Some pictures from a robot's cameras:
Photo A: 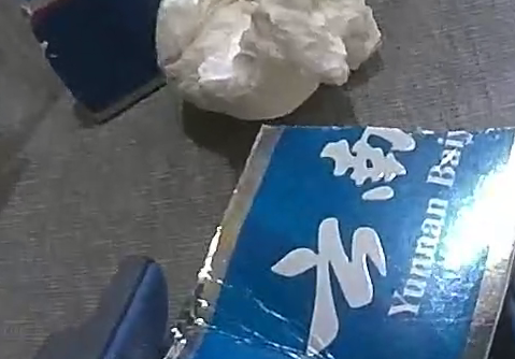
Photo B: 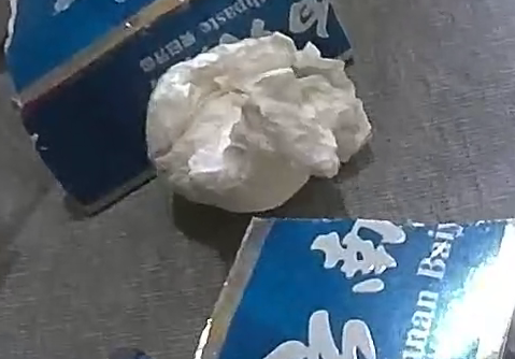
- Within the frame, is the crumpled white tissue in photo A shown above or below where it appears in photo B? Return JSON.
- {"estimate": "above"}
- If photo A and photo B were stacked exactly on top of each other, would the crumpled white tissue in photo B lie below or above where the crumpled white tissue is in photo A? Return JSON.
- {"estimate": "below"}
